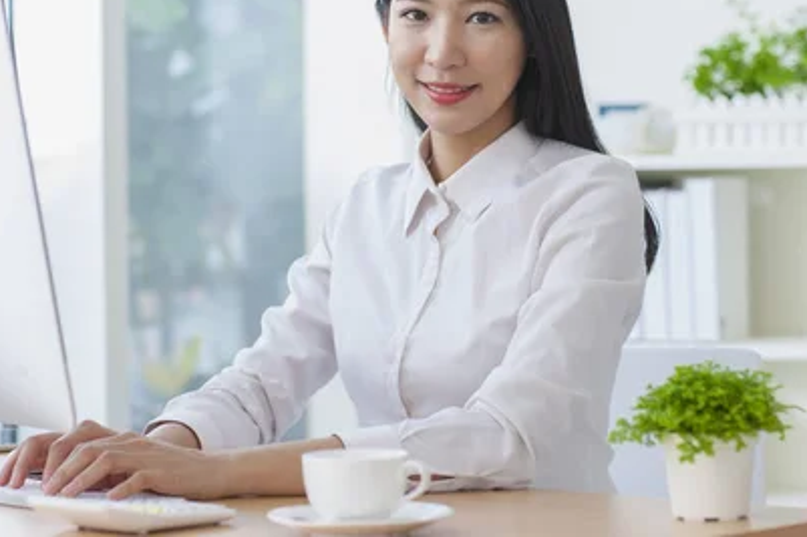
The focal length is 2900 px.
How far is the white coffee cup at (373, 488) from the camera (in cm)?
247.0
